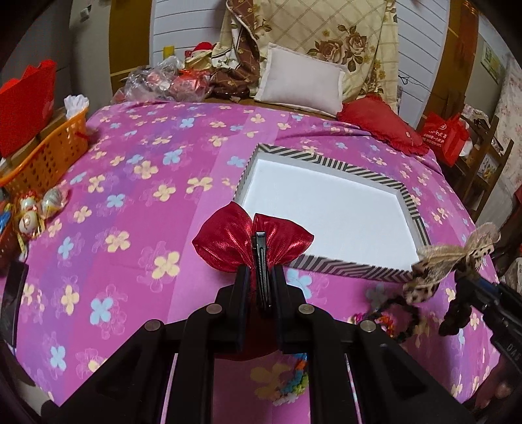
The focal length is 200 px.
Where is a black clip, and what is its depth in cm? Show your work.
Position in the image: (260, 237)
Opposite edges: (258, 231), (265, 315)
Apparent size = √((265 - 258)² + (315 - 231)²) = 84 px
Actual size ≈ 5.1 cm
Distance from the camera = focal length × actual size / apparent size = 200 × 5.1 / 84 = 12.1 cm
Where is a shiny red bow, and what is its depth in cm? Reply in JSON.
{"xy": [223, 242], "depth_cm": 12.7}
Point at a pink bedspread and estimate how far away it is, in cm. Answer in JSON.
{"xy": [116, 262], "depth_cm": 20.6}
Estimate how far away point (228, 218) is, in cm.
13.6
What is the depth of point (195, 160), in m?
0.359
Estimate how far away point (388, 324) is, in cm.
18.9
